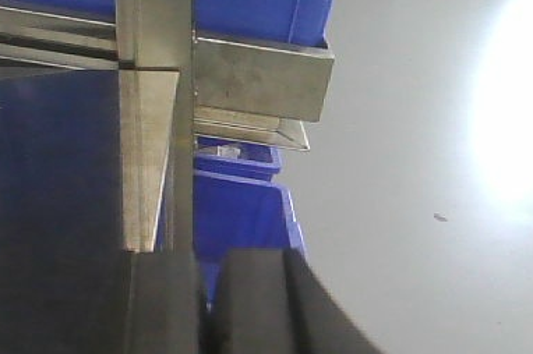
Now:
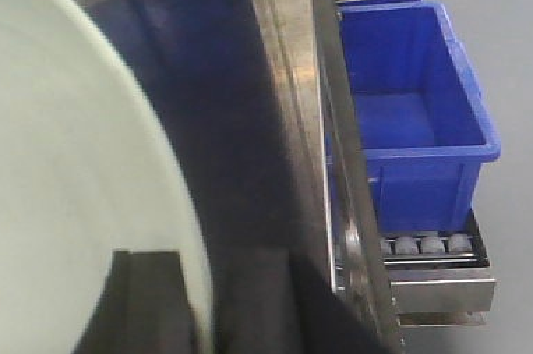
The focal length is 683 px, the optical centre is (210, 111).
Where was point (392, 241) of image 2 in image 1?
out of view
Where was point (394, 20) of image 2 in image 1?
[244, 194]
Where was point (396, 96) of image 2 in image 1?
hidden
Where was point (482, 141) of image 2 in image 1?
hidden
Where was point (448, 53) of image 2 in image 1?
[287, 235]
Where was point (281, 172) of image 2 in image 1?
[112, 226]
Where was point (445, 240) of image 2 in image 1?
out of view
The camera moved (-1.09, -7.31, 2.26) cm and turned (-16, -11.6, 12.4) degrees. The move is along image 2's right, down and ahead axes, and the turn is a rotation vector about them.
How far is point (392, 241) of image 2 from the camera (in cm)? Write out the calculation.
Match in image 1: out of view, so can't triangulate
Depth ≈ 106.4 cm
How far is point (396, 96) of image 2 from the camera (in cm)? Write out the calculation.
Match in image 1: hidden, so can't triangulate
Depth ≈ 127.0 cm
